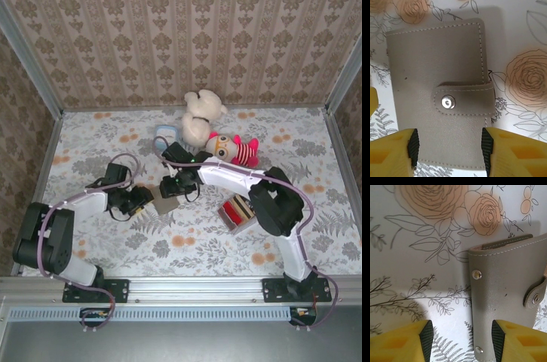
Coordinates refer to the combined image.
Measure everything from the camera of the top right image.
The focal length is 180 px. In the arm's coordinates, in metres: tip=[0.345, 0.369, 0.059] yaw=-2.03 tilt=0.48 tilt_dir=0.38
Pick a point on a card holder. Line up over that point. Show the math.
Card holder: pixel (438, 73)
Spot straight below the gripper: (465, 115)
Gap right in the image ≈ -0.020 m
Gap up in the image ≈ 0.029 m
Image right, in the arm's axes = (cos(yaw), sin(yaw)) = (cos(-2.03), sin(-2.03)) = (-0.443, -0.896)
Image up, in the arm's axes = (-sin(yaw), cos(yaw)) = (0.896, -0.443)
Move = gap right × image right + gap up × image up = -0.020 × (-0.443, -0.896) + 0.029 × (0.896, -0.443) = (0.035, 0.005) m
Target = tip + move = (0.345, 0.369) + (0.035, 0.005) = (0.380, 0.374) m
Length of the move = √(0.035² + 0.005²) = 0.035 m
Lined up before moving (within 0.02 m)? 0.035 ≥ 0.02, so no
